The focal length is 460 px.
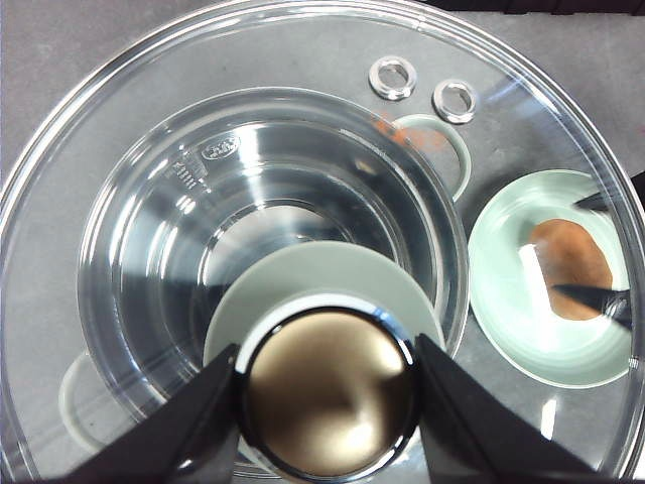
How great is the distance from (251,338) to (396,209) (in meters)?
0.22

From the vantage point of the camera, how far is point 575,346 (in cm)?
43.4

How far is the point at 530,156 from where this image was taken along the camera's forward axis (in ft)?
1.53

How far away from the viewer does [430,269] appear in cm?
31.7

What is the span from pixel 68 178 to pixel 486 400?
0.44 meters

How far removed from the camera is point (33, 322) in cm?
38.8

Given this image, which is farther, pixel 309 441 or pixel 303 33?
pixel 303 33

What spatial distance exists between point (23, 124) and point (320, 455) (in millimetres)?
463

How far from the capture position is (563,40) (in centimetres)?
49.4

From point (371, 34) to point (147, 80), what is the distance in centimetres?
22.5

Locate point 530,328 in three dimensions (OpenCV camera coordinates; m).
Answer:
(0.183, 0.082, 0.433)

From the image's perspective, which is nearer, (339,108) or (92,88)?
(92,88)

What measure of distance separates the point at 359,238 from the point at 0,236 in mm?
254

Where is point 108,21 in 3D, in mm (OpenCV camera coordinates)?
(-221, -214, 447)

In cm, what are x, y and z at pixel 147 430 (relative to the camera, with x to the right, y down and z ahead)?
(-2.8, 2.8, 6.9)

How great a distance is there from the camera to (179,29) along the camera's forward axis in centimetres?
14.9

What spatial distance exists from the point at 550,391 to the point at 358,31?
15.71 inches

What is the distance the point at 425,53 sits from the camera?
1.538ft

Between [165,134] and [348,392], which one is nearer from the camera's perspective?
[348,392]

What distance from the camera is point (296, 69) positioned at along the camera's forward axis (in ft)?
1.50

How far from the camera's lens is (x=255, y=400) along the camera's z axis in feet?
0.32

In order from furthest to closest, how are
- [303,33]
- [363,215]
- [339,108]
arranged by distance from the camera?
[303,33] > [363,215] > [339,108]

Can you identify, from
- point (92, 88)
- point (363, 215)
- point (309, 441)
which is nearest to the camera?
point (309, 441)
